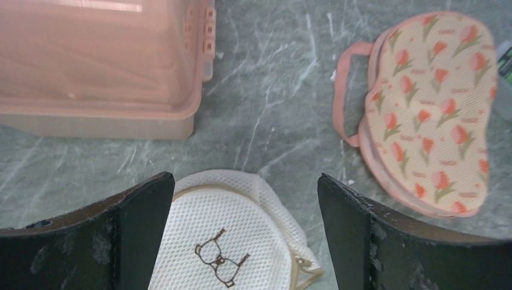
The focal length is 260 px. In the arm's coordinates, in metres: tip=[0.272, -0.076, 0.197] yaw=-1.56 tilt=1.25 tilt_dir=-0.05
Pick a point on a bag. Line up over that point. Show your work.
Bag: pixel (420, 138)
Spot straight below the gripper: (224, 208)
Offset right in the picture: about 0.269 m
Offset up in the picture: about 0.106 m
Picture right, in the arm's axes = (cos(yaw), sin(yaw)) = (cos(-1.56), sin(-1.56)) = (0.011, -1.000)
Picture up, in the arm's axes = (-sin(yaw), cos(yaw)) = (1.000, 0.011)
Move = offset right * picture right + offset up * picture up = 0.269 * (0.011, -1.000) + 0.106 * (1.000, 0.011) = (0.109, -0.268) m
Target = tip + move = (0.272, -0.076) + (0.109, -0.268) = (0.381, -0.344) m
Length of the move = sqrt(0.109^2 + (-0.268)^2) = 0.289 m
Lined up to begin with (within 0.02 m)? 0.289 >= 0.02, so no
